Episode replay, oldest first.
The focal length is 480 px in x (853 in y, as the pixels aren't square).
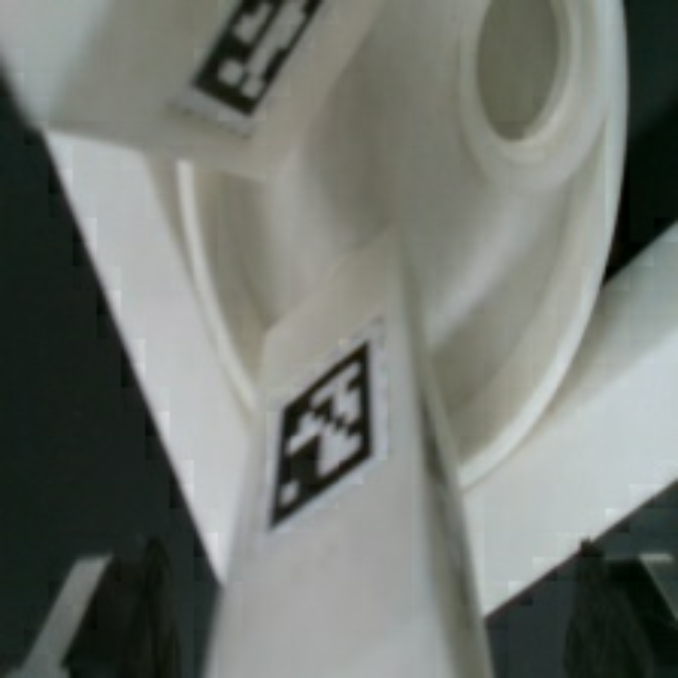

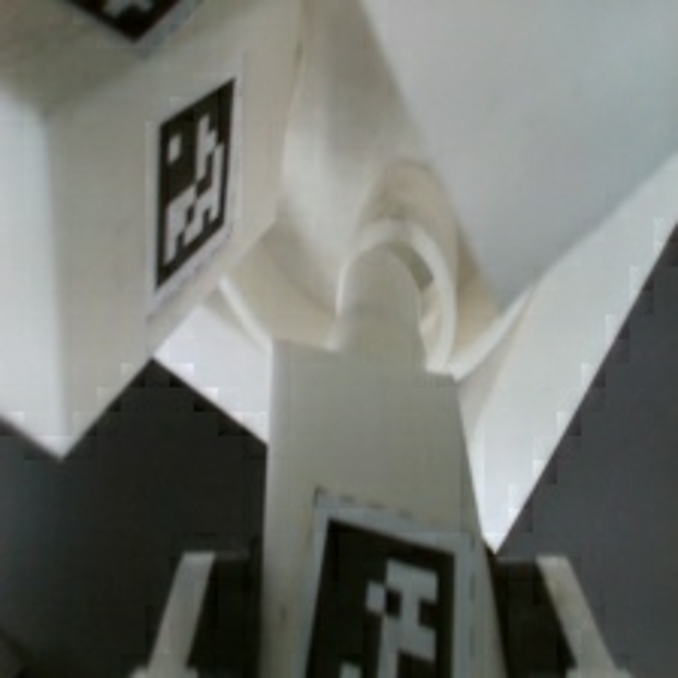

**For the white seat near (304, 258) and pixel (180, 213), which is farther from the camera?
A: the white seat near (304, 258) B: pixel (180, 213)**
A

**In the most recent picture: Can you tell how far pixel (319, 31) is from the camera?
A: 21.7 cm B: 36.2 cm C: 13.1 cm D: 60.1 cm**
C

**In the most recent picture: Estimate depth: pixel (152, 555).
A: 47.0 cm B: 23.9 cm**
B

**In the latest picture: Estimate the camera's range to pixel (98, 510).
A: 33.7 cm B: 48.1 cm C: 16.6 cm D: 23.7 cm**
D

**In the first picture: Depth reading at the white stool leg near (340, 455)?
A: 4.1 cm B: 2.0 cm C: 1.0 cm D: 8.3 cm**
D

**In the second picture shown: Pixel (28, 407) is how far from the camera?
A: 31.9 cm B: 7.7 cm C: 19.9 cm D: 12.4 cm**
B

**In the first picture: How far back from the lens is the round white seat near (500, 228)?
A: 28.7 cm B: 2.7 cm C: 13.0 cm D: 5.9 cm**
C

